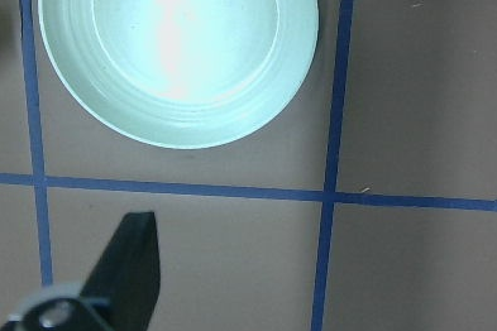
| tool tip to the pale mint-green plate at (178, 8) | 30.0 cm. |
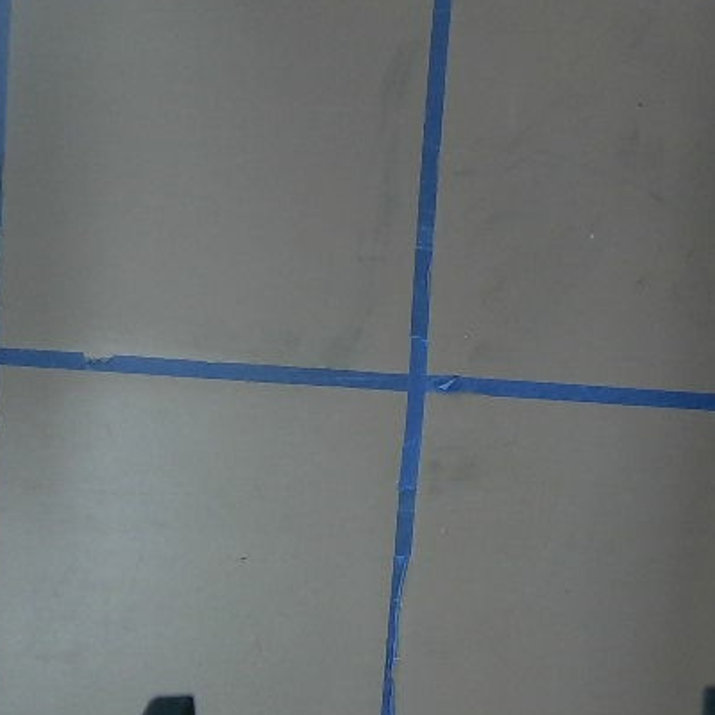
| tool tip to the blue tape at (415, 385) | 31.9 cm. |
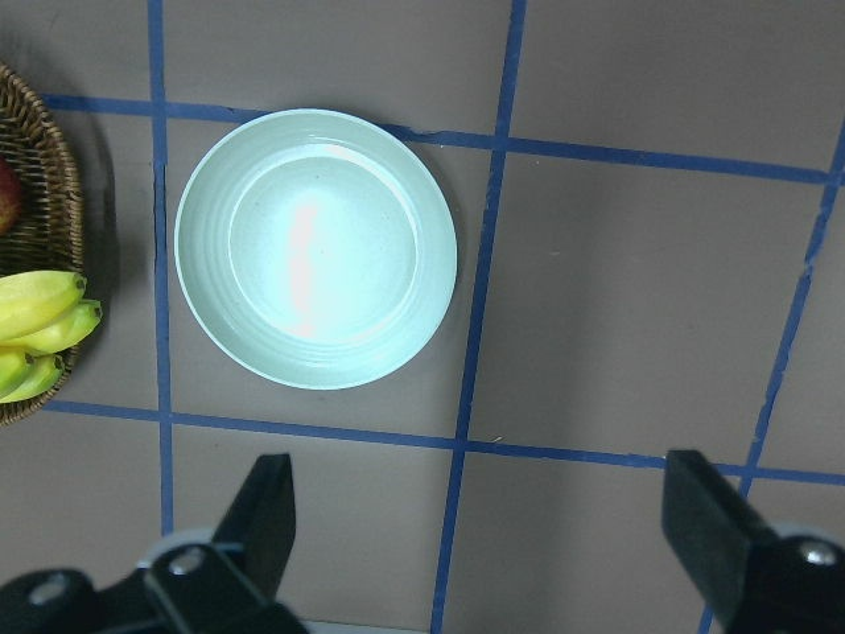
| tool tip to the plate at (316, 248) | 31.1 cm. |
